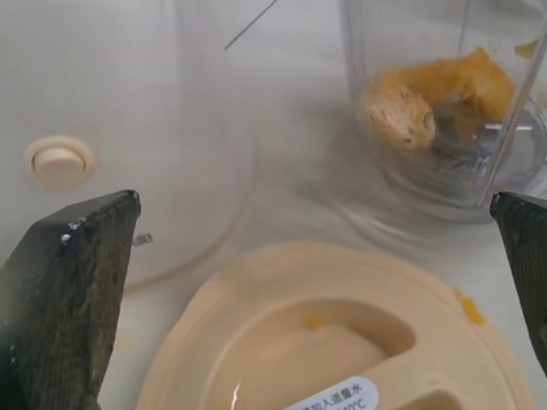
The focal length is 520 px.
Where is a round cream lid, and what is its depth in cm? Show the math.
Position in the image: (319, 359)
Edges: (156, 361), (515, 361)
Span in pixels = 515 − 156 = 359 px
Actual span ≈ 12.0 cm
Depth = focal length × actual span ÷ span in pixels = 520 × 12.0 ÷ 359 = 17.4 cm
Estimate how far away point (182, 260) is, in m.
0.214
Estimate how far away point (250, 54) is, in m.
0.322
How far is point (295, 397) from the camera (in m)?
0.167
